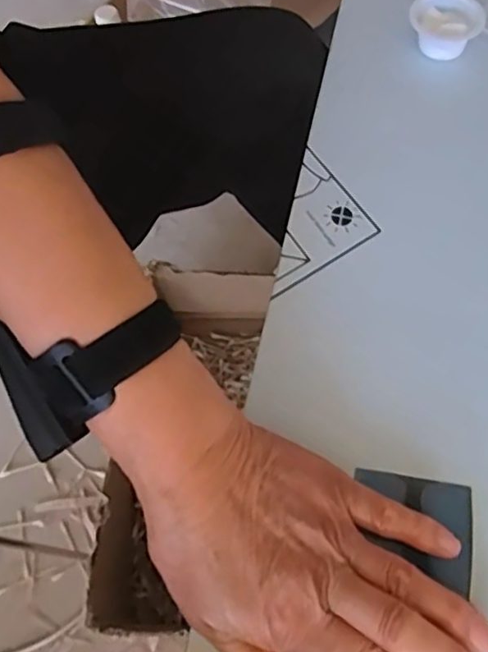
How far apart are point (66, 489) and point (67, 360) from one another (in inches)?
22.40

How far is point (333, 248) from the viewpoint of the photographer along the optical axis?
1.247ft

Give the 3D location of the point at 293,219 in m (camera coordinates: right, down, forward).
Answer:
(0.033, -0.071, 0.389)

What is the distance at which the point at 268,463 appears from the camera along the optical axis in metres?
0.308

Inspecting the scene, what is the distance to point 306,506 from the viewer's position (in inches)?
12.03

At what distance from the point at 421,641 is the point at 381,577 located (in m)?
0.028

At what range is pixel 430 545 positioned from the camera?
309 mm

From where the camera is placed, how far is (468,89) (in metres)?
0.424

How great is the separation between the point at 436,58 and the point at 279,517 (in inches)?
13.10

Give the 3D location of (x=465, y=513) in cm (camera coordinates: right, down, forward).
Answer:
(11.3, 9.0, 32.4)

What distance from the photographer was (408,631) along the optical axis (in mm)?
285

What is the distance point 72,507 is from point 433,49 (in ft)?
2.133

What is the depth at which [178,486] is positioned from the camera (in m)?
0.290

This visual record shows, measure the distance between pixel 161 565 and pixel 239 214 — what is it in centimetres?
64.9

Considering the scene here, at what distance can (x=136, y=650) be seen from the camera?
743mm

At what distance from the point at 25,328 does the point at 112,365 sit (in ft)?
0.135

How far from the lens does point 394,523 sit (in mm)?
308

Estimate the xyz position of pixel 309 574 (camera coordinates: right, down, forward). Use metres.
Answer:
(0.030, 0.104, 0.293)
